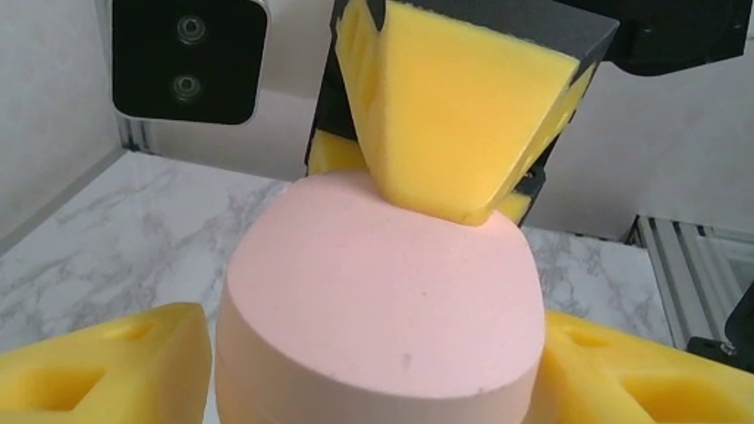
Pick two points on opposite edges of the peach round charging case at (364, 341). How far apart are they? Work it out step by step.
Actual span: about 3.7 cm
Opposite edges: (216, 341), (542, 341)
Span in pixels = 542 - 216 = 326 px
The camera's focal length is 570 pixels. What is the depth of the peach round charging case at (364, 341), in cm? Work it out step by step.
Depth = focal length * actual span / span in pixels = 570 * 3.7 / 326 = 6.5 cm
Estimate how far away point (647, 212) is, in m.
0.738
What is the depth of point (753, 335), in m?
0.421
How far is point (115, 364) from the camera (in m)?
0.068
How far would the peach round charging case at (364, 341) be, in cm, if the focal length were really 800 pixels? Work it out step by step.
Depth = focal length * actual span / span in pixels = 800 * 3.7 / 326 = 9.1 cm
